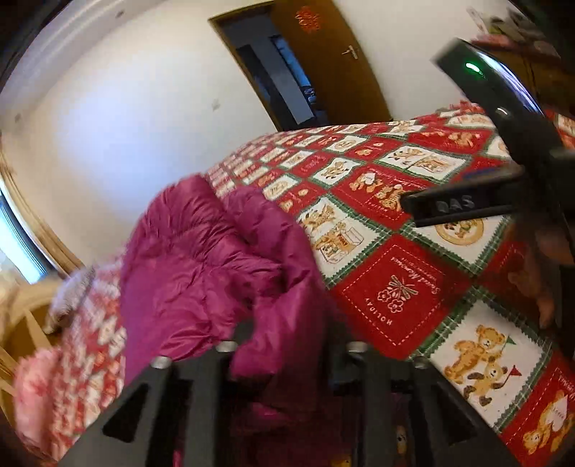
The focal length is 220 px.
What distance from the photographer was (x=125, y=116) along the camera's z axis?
4.630 feet

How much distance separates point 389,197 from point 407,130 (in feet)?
0.806

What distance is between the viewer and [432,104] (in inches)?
50.93

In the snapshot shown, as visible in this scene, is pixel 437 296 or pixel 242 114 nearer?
pixel 437 296

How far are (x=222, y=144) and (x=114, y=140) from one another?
1164mm

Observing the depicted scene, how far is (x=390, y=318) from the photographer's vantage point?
0.158 meters

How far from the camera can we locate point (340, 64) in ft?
5.415

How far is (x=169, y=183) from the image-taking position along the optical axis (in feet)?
6.242

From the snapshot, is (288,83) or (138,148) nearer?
(138,148)

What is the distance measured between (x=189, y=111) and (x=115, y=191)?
107.4cm

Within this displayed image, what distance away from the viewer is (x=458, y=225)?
0.172 m

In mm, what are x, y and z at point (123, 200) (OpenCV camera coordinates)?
(-1658, -463, 1721)

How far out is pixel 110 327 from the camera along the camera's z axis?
410mm

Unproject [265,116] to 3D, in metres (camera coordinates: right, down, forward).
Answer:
(-0.266, -1.405, 2.074)

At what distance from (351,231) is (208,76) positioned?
2365 millimetres

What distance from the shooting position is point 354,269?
212 mm

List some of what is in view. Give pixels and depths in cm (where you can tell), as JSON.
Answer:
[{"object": "pink pillow", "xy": [36, 388]}, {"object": "magenta puffy jacket", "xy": [201, 259]}, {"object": "blanket", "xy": [395, 280], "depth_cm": 17.8}]

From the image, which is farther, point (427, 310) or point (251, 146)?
point (251, 146)
